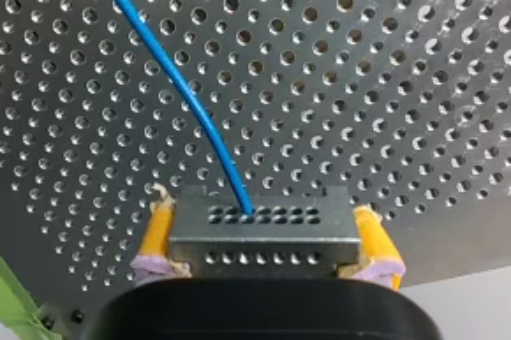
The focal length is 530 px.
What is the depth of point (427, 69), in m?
0.310
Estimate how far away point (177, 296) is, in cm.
8.6
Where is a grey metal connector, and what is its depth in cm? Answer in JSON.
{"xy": [261, 245], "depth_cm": 11.1}
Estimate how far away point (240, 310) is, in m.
0.082
